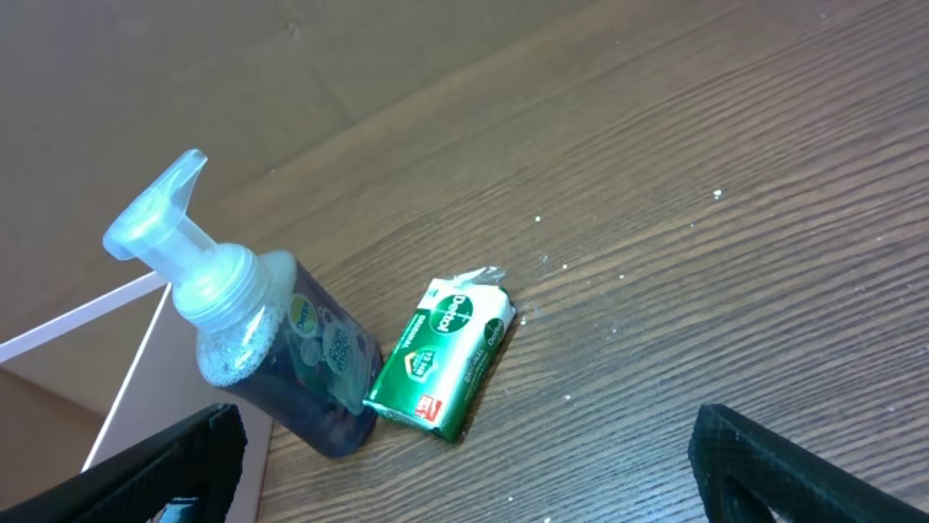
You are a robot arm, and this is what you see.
Sideways direction for the pump soap bottle to reach alignment with the gripper, in image terms: right.
From the pump soap bottle at (x=276, y=342), the spot where the green soap bar at (x=442, y=356) is lies, in the camera's frame, 8 centimetres right, 1 centimetre down and 4 centimetres forward.
